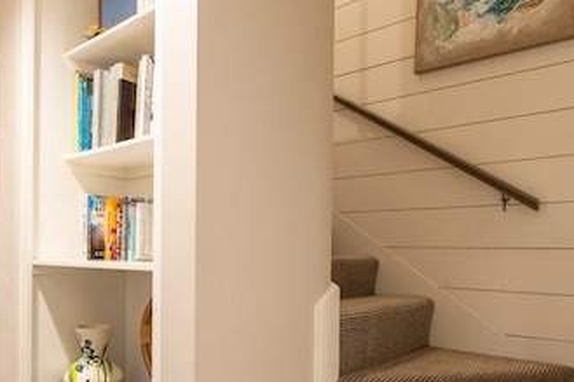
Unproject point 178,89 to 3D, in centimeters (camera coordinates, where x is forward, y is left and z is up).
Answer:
(117, 26, 23)

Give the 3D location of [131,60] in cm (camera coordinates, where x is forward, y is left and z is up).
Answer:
(187, 59, 49)

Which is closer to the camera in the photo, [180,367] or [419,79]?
[180,367]

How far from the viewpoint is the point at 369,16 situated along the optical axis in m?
2.57

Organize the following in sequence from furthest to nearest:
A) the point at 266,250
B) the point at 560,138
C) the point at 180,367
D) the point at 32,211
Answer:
the point at 560,138, the point at 32,211, the point at 266,250, the point at 180,367

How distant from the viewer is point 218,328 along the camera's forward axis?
1135mm

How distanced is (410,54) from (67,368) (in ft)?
6.54

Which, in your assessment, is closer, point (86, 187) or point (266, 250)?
point (266, 250)

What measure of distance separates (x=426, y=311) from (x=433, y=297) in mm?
125

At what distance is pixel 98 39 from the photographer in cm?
170

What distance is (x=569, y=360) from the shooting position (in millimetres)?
1924

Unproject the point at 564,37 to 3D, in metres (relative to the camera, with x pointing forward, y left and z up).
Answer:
(2.08, -0.96, 0.53)

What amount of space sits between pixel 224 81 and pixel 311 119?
15.5 inches

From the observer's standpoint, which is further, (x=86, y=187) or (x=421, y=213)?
(x=421, y=213)

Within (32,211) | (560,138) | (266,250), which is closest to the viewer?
(266,250)

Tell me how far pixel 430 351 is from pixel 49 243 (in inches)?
61.8

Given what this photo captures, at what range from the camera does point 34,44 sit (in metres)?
1.79

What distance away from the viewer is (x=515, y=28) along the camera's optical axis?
7.11 ft

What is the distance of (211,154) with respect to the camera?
3.84 ft

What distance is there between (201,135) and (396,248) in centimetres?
143

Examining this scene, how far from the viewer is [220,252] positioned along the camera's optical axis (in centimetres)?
116

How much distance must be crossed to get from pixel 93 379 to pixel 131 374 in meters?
0.33

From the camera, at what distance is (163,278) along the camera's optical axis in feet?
3.76
